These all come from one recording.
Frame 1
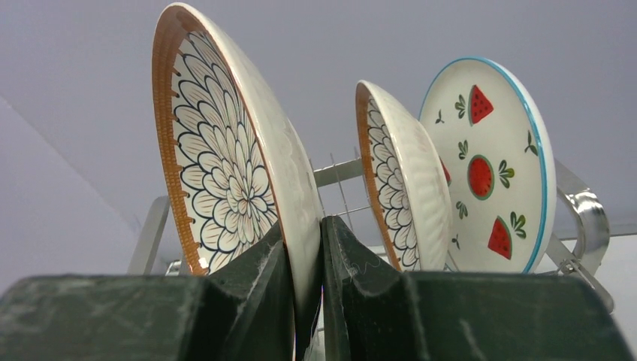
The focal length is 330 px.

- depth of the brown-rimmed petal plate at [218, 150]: 0.226 m
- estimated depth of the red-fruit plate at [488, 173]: 0.275 m
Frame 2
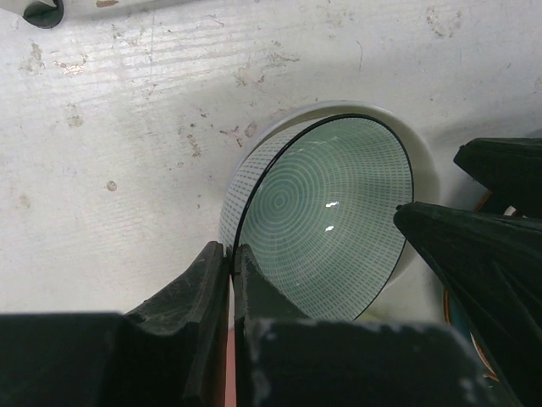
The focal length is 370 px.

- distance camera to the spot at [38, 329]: 0.031 m
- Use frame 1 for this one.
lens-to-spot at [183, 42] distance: 0.185 m
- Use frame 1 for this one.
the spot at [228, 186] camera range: 0.232 m
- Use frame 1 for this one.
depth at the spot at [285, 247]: 0.103 m
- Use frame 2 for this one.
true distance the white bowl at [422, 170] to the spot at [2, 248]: 0.299 m
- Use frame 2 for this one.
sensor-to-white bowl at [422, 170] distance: 0.269 m
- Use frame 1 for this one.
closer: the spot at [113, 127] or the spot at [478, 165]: the spot at [478, 165]
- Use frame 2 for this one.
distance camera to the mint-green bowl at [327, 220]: 0.202 m
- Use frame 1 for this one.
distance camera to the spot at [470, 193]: 0.305 m
